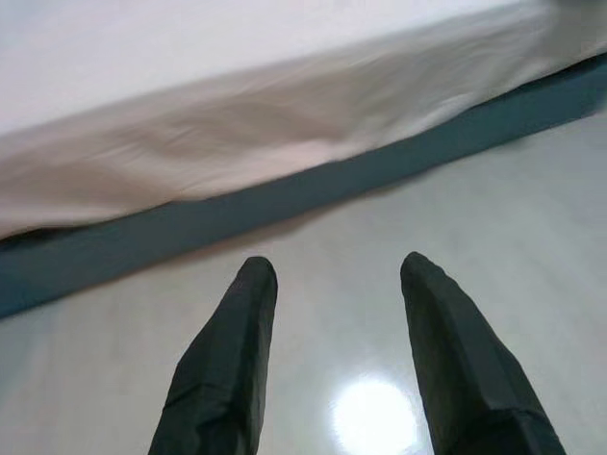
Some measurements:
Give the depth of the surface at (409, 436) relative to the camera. The surface at (409, 436) sits about 684 millimeters away.
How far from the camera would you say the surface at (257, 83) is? Maybe 659 millimeters.
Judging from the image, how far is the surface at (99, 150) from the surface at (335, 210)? Around 524 millimeters.
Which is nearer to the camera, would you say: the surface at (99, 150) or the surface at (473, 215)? Looks like the surface at (99, 150).
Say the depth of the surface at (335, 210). Around 955 millimeters.
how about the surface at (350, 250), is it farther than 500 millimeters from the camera Yes
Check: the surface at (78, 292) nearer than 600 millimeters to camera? No
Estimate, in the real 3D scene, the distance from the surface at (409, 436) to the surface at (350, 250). Roughly 384 millimeters.
